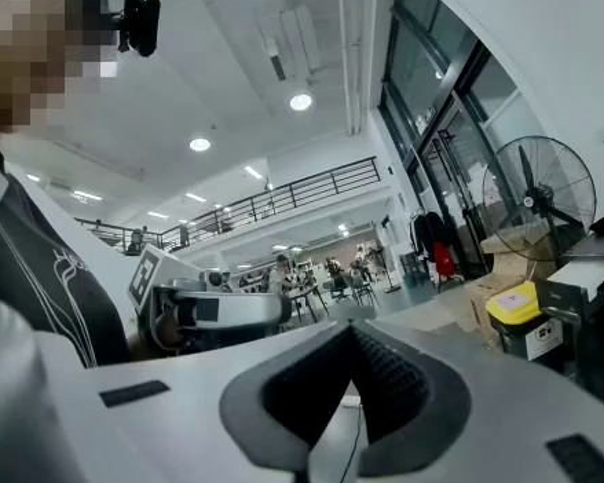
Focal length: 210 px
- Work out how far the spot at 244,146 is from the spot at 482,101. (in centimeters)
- Approximately 585.3 cm.
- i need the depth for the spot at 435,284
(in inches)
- 129.1 in or so.
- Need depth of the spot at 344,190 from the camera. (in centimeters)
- Around 573.2 cm.
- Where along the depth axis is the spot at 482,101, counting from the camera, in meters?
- 1.451 m or so.
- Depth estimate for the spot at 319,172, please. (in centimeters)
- I'd say 593.4 cm.
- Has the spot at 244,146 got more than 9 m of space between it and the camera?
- no
